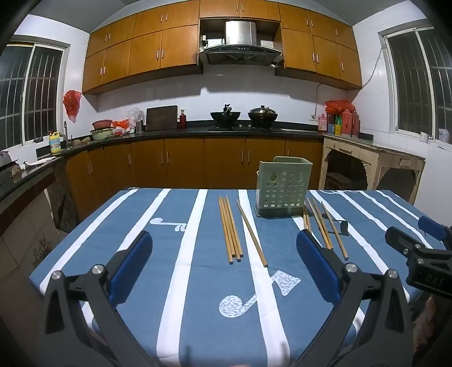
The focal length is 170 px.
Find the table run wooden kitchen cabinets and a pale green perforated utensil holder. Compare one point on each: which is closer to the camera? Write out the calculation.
Table run wooden kitchen cabinets: at (184, 161), depth ≈ 161.0 cm
Pale green perforated utensil holder: at (284, 186), depth ≈ 40.8 cm
Depths: 40.8 < 161.0
Closer to the camera: pale green perforated utensil holder
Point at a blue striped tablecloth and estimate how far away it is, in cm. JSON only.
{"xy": [141, 225], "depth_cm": 38.3}
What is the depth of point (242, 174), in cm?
166.1
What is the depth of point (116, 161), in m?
1.61
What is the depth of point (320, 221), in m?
0.40
